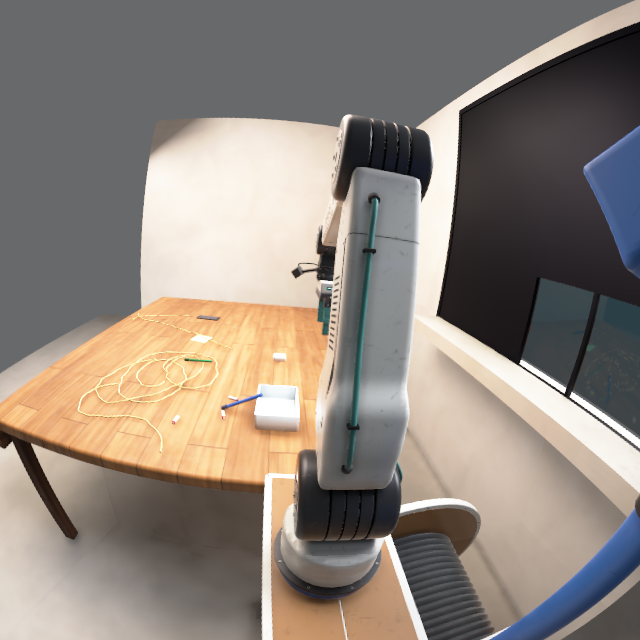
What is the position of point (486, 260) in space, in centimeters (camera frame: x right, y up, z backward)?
(87.9, 31.4, -139.5)

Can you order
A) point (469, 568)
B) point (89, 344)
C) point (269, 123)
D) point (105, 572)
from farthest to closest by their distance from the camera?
point (269, 123) > point (89, 344) > point (469, 568) > point (105, 572)

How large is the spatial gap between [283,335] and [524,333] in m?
1.31

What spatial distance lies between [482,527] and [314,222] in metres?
2.84

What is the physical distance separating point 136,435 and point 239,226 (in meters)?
2.45

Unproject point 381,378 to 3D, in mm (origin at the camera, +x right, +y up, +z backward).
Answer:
(61, -58, -290)

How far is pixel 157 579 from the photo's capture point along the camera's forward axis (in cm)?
79.5

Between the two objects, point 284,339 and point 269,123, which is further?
point 269,123

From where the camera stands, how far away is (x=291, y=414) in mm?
991

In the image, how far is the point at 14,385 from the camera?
1.69m

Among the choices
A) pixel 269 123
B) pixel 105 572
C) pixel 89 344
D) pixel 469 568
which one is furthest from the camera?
pixel 269 123

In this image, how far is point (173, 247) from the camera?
2.79m

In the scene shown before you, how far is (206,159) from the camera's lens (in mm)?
2577

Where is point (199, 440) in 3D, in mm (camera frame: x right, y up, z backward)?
(-356, -356, -788)

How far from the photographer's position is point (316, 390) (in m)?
1.19

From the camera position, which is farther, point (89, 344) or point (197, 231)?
point (197, 231)

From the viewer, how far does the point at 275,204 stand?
110.05 inches

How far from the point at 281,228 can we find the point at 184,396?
2219 mm

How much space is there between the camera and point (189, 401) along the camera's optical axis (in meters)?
0.98

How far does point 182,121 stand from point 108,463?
3163 mm

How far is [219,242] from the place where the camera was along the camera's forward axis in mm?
2835

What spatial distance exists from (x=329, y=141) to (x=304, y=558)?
3.17 m

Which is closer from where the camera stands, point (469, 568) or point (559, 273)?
point (559, 273)
